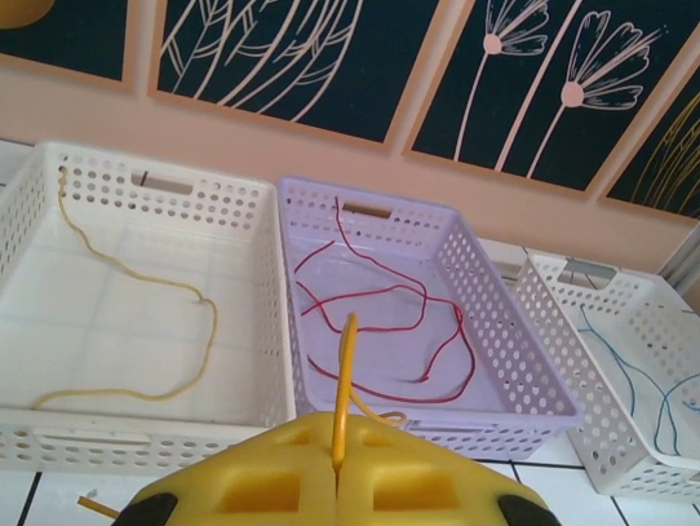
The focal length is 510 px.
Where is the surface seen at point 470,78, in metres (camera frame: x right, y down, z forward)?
(0.159, -0.244, 0.678)

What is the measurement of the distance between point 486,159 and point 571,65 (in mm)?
164

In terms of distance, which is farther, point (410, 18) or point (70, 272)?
point (410, 18)

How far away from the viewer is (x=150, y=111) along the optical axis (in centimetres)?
63.6

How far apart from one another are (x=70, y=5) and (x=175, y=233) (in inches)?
10.95

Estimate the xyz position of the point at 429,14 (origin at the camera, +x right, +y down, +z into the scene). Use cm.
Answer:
(9.6, -30.1, 61.8)

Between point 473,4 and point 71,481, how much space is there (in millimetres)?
640

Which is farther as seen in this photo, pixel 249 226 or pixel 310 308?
pixel 249 226

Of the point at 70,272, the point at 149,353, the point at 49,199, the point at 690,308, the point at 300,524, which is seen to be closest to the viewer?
the point at 300,524

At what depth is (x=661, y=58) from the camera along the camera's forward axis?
27.71 inches

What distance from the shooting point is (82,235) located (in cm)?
53.3

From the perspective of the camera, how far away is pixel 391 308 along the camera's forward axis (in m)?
0.61

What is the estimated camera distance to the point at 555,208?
0.84 metres

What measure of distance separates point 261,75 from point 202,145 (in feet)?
0.41

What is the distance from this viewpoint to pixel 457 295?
0.65 metres

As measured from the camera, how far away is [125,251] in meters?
0.54

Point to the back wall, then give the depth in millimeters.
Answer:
(302,18), 597 millimeters

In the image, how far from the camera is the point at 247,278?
56.8 cm
